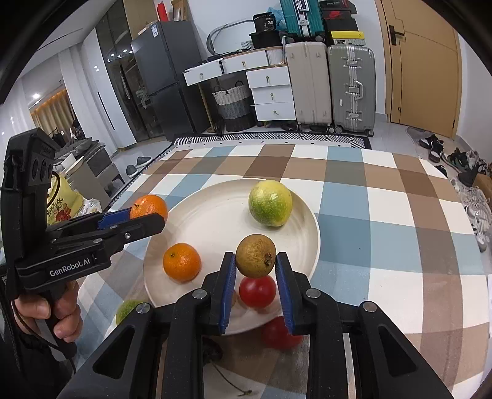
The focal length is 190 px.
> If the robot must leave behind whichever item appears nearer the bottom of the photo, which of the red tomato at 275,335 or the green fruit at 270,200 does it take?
the green fruit
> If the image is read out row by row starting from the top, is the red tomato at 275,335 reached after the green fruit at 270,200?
yes
